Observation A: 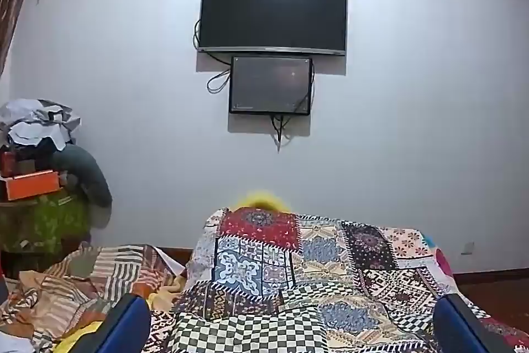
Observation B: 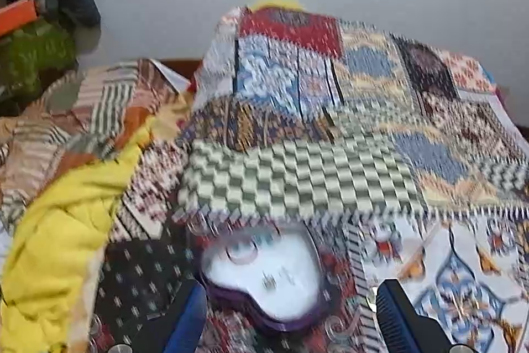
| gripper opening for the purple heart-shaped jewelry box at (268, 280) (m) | 0.09 |
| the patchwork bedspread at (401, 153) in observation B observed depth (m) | 0.42 |
